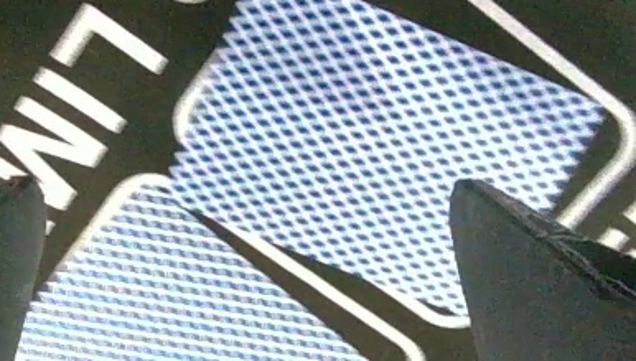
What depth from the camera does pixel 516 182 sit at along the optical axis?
0.582 feet

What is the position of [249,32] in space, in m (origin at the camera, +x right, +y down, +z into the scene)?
(-0.016, -0.034, 0.160)

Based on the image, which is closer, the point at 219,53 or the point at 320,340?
the point at 219,53

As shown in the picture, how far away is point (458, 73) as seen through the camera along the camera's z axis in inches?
6.54

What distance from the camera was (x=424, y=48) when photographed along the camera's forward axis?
6.43 inches

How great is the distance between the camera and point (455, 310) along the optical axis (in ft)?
0.623

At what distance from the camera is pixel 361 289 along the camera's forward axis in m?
0.186

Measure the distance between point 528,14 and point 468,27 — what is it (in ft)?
0.044

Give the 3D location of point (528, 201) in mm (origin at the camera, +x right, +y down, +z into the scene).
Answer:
(51, 5, 180)

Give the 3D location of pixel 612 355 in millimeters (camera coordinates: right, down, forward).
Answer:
(33, 20, 87)

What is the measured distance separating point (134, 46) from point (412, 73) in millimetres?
65

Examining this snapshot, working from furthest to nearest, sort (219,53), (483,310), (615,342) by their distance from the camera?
(219,53) → (483,310) → (615,342)

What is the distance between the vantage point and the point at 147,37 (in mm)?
159

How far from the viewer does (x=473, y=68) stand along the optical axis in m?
0.166

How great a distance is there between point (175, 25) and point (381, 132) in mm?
55

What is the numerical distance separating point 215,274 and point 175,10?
2.67 inches

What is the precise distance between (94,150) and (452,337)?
103 mm

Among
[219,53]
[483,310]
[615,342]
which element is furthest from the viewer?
[219,53]

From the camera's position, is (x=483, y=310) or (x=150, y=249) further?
(x=150, y=249)

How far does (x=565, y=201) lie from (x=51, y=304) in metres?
0.132

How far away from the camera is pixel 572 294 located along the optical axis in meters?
0.096

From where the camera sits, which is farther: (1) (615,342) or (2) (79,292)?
(2) (79,292)

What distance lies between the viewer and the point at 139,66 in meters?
0.161
